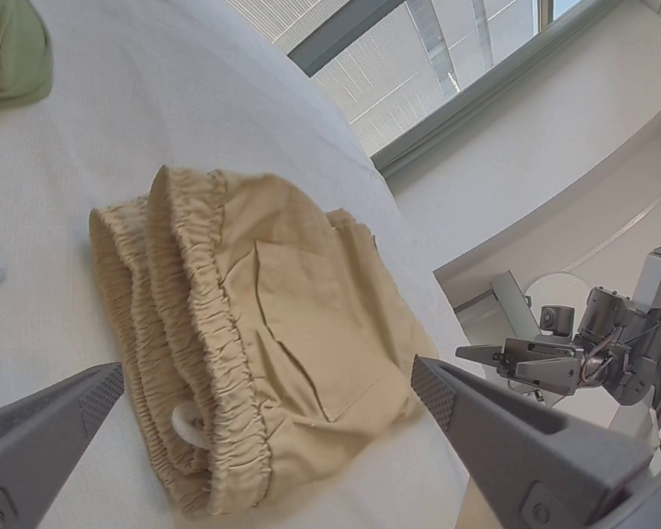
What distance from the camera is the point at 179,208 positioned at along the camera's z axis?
4.67 inches

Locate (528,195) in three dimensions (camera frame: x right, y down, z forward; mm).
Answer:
(1253, -378, 1793)

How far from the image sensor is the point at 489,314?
2475mm

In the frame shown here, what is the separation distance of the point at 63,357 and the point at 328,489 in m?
0.194

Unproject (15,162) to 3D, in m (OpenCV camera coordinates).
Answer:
(-0.158, -0.046, 0.100)

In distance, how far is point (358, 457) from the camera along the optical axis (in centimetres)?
25.2

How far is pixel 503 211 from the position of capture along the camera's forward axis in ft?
6.114

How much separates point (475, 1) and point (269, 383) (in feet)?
6.520

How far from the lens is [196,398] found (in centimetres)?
11.2

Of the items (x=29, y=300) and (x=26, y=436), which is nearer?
(x=26, y=436)

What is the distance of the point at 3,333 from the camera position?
8.0 cm

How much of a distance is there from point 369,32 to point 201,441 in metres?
1.631

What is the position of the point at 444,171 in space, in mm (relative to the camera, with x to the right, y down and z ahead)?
(783, -596, 2005)

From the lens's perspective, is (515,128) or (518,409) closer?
(518,409)

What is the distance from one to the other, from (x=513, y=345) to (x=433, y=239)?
1.769 m

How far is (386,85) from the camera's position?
159.9 centimetres

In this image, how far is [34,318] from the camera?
0.308ft

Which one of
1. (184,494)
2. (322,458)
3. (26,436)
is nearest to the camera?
(26,436)

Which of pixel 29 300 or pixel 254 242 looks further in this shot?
pixel 254 242

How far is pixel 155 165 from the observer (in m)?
0.193

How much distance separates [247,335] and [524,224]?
89.10 inches

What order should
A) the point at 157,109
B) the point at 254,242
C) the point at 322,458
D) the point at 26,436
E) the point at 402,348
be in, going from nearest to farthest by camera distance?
the point at 26,436, the point at 322,458, the point at 254,242, the point at 157,109, the point at 402,348

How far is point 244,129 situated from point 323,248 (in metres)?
0.192
